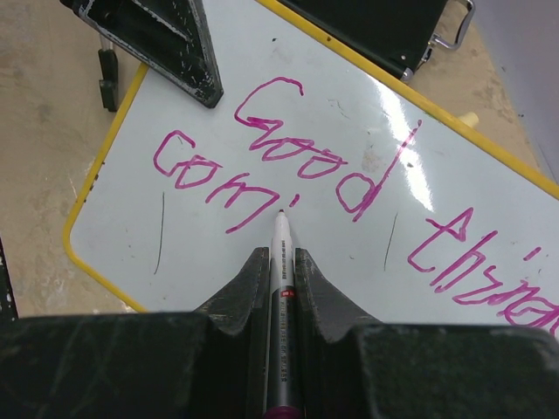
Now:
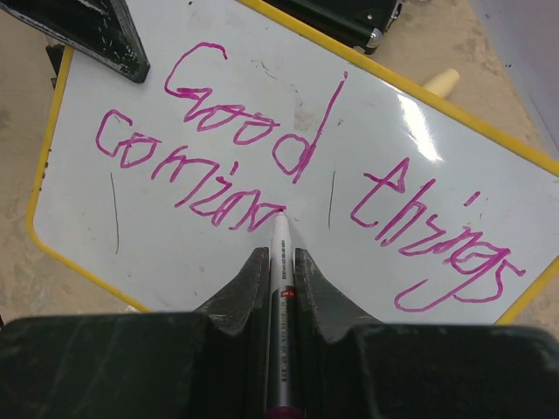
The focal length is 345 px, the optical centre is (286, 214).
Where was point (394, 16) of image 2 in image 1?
[424, 59]
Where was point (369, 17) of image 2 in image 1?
[403, 57]
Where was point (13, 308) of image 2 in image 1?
[30, 300]
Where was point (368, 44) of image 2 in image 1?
hidden
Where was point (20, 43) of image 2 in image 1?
[71, 44]
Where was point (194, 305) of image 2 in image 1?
hidden
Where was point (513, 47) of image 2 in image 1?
[526, 99]
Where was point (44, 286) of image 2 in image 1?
[63, 281]
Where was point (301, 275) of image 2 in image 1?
on the gripper
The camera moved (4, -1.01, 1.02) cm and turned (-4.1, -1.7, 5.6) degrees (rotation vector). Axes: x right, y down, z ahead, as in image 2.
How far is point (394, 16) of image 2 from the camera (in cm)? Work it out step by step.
Same point in image 1: (424, 59)
Lens distortion: small
With the camera's turn undone = (424, 59) rotated by (4.1, 1.7, -5.6) degrees = (424, 12)
Parallax in x = 424 - 394 = 30 px
Pixels from centre = 424 - 286 = 138 px
Depth = (focal length * move right - pixels from centre * move ahead) / parallax = (345 * 4 - 138 * 1.02) / 30 = (1380 - 140.76) / 30 = 1239.24 / 30 = 41.3 cm
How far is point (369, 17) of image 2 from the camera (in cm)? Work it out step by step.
Same point in image 1: (403, 57)
Lens distortion: small
With the camera's turn undone = (403, 57) rotated by (4.1, 1.7, -5.6) degrees = (401, 12)
Parallax in x = 401 - 369 = 32 px
Pixels from centre = 401 - 286 = 115 px
Depth = (focal length * move right - pixels from centre * move ahead) / parallax = (345 * 4 - 115 * 1.02) / 32 = (1380 - 117.3) / 32 = 1262.7 / 32 = 39.5 cm
